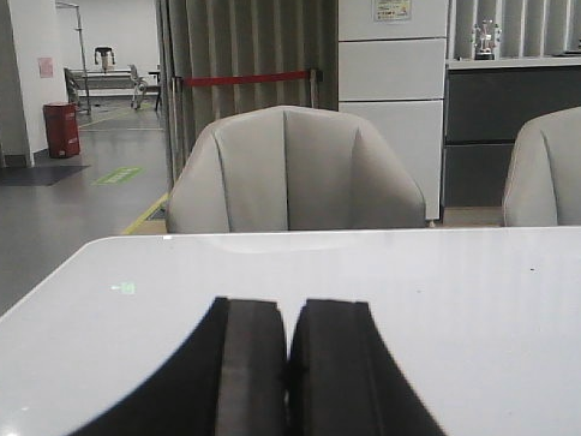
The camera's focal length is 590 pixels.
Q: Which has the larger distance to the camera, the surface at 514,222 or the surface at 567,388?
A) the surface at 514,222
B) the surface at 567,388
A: A)
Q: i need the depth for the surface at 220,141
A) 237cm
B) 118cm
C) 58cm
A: B)
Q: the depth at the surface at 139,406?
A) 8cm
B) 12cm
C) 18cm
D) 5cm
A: A)
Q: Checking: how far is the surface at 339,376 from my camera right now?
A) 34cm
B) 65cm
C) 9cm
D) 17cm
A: C)
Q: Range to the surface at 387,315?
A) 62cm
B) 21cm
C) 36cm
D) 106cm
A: A)
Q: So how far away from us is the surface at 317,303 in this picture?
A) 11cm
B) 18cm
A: A)
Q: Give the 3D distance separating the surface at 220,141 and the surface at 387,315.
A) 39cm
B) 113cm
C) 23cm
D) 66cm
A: D)
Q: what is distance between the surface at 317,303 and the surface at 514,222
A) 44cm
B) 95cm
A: B)
